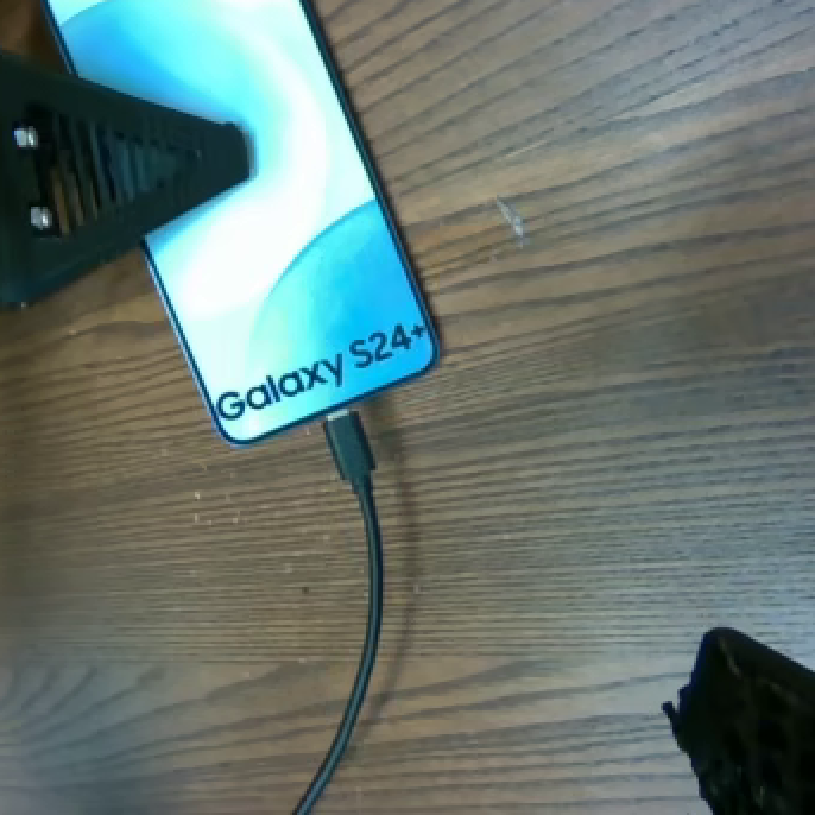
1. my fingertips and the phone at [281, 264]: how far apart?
around 7 inches
